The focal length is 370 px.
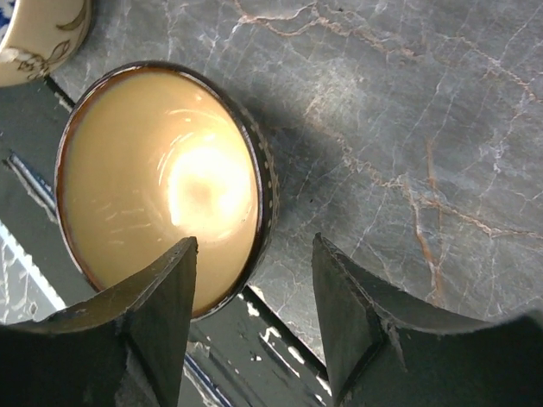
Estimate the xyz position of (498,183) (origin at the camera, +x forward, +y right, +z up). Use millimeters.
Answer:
(161, 96, 9)

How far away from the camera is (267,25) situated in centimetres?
19.0

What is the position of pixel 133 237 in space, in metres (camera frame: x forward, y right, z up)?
(0.188, -0.071, -0.017)

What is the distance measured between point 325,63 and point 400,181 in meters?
0.067

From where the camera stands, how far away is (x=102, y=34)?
230mm

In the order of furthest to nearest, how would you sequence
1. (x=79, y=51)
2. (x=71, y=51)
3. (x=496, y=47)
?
(x=79, y=51) → (x=71, y=51) → (x=496, y=47)

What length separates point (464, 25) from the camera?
15.9 cm

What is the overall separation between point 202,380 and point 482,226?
7.03 inches

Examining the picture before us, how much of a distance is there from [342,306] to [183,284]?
0.050 m

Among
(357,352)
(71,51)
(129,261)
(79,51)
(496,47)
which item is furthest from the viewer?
(79,51)

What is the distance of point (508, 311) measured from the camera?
6.50 inches

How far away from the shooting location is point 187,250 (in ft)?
0.413

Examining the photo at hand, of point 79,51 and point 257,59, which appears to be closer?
point 257,59

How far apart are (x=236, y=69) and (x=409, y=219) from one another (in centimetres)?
11.7

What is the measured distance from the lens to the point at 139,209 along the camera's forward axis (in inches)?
7.55

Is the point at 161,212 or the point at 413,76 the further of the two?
the point at 161,212

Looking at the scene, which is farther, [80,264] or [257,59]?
[257,59]

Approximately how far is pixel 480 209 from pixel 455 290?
0.038 meters

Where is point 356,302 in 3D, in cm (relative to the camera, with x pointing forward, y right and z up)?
(8.4, 1.9, -2.2)

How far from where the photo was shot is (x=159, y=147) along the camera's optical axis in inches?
7.26

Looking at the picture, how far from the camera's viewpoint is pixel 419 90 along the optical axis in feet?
0.551

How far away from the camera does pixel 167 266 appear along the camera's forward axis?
109mm

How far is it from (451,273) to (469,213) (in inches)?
1.13
